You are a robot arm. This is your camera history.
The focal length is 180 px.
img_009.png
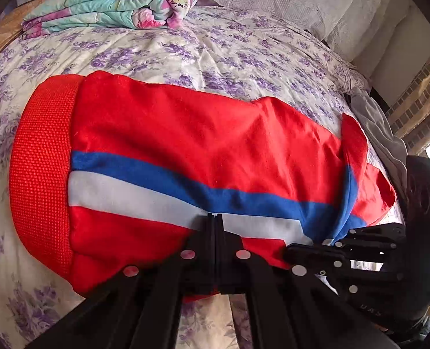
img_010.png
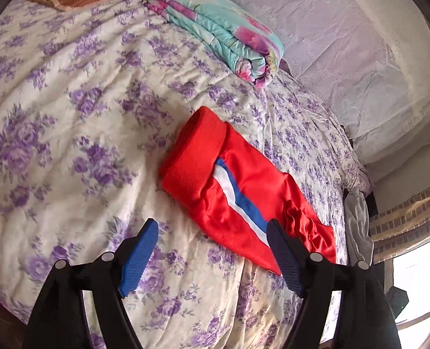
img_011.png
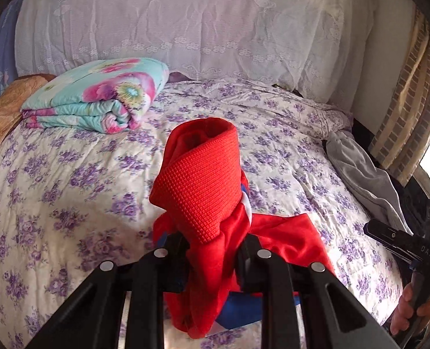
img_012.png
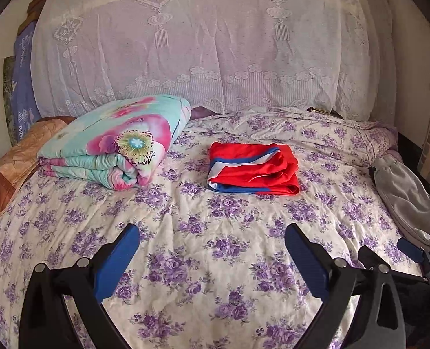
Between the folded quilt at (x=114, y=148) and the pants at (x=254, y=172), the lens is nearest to the folded quilt.
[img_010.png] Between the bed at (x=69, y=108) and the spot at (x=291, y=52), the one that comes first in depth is the bed at (x=69, y=108).
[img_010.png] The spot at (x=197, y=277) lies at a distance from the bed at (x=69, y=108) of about 21 centimeters.
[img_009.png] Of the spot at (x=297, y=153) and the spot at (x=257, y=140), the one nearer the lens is the spot at (x=257, y=140).
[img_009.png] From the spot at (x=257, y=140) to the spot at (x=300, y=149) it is 7 centimeters.
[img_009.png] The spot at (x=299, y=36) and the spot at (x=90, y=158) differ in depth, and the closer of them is the spot at (x=90, y=158).
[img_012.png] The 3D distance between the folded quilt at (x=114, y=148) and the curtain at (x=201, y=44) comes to 49 centimeters.
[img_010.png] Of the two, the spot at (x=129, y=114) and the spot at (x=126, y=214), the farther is the spot at (x=129, y=114).
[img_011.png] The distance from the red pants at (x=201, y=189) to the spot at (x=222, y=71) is 75 centimeters.
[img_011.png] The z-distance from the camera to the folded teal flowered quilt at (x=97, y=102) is 34 centimeters.
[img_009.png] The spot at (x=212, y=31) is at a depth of 36 centimeters.
